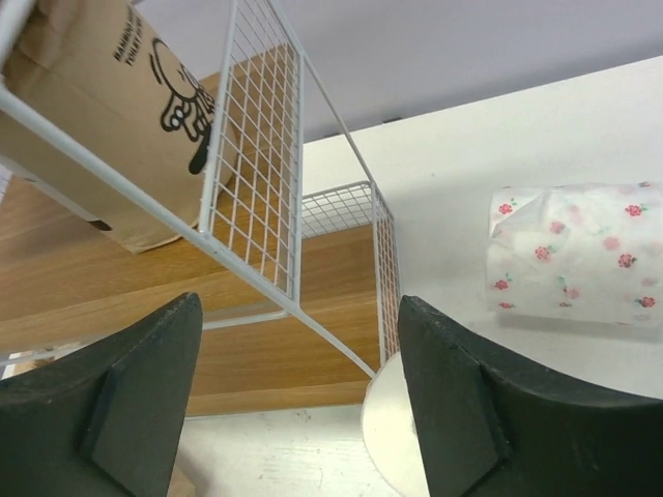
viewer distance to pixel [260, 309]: 0.225 m
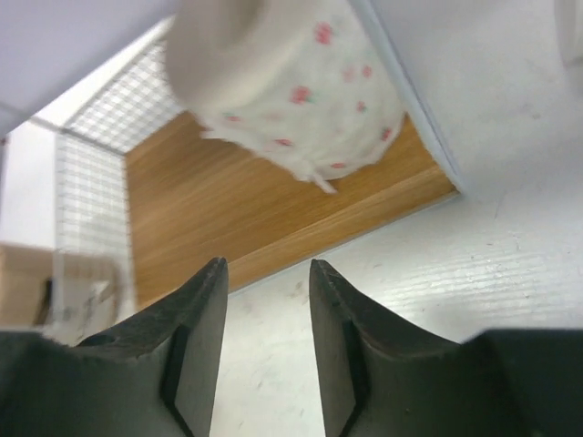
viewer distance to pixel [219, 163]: 0.346 m
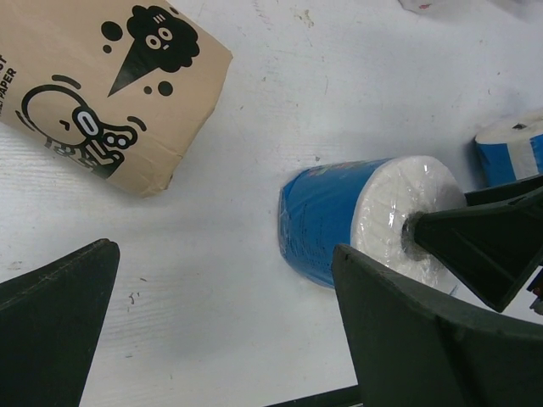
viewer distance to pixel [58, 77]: 0.164 m
